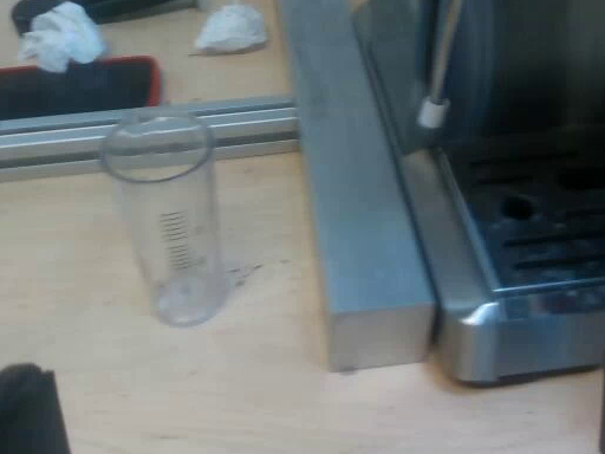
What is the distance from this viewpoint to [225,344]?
0.387m

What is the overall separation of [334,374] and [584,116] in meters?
0.206

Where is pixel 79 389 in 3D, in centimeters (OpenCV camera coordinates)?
(-11.4, 8.4, 37.0)

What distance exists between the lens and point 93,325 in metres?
0.398

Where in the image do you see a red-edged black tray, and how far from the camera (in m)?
(53,91), 0.531 m

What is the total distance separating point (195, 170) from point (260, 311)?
4.53 inches

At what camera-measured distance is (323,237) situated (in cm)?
37.5

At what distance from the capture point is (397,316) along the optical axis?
1.133 feet

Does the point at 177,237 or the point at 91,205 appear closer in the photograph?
the point at 177,237

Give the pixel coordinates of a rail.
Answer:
(101, 134)

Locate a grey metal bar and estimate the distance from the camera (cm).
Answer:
(350, 175), 40.7 cm

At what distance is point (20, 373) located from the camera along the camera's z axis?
0.111 meters

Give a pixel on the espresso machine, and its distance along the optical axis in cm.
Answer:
(538, 175), 39.3 cm

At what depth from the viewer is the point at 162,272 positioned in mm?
361

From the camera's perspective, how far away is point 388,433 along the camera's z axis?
348 mm

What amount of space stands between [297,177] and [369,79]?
0.263ft

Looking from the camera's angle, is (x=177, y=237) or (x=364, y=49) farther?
(x=364, y=49)

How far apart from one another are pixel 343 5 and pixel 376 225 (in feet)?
0.764

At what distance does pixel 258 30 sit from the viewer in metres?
0.587

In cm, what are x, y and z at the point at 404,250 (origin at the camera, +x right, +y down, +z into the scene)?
(5.2, 1.2, 36.5)
